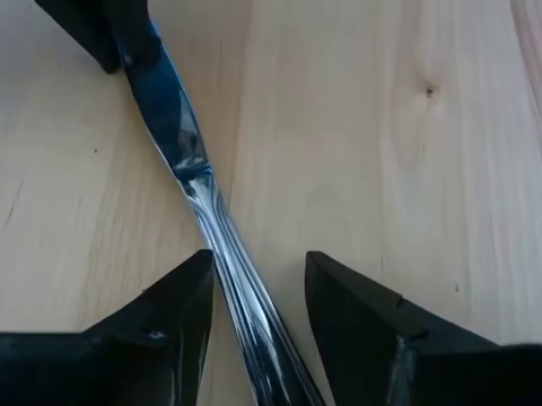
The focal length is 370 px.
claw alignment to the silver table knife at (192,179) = 0.019 metres left; 0.023 metres up.
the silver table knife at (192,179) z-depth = 0.118 metres.
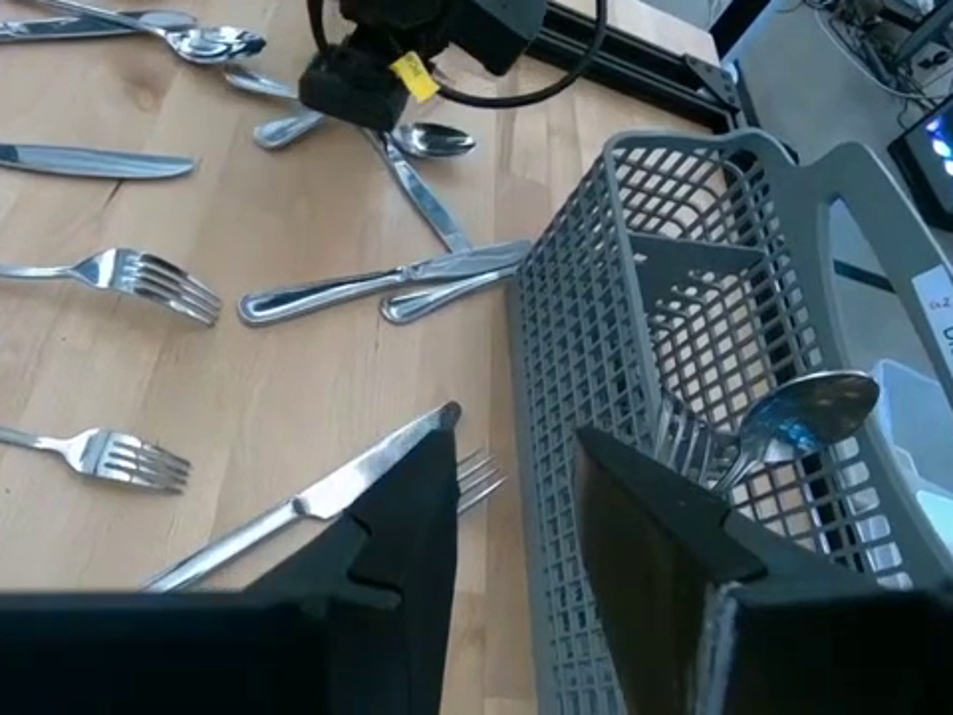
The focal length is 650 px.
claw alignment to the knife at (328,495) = 0.071 metres left; 0.126 metres down.
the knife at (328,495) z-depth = 0.329 metres.
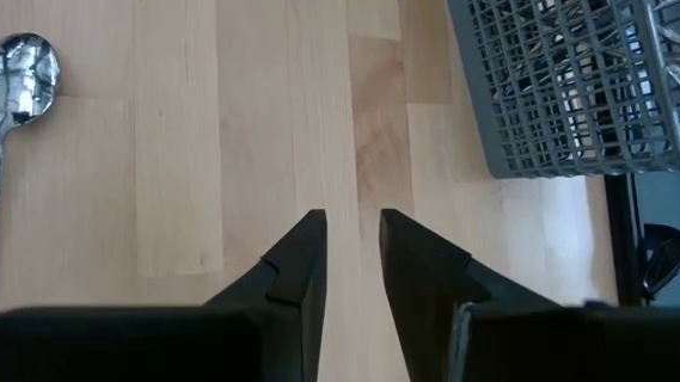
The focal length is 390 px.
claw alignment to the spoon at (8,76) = 0.165 metres left; 0.030 metres up.
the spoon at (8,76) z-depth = 0.192 metres.
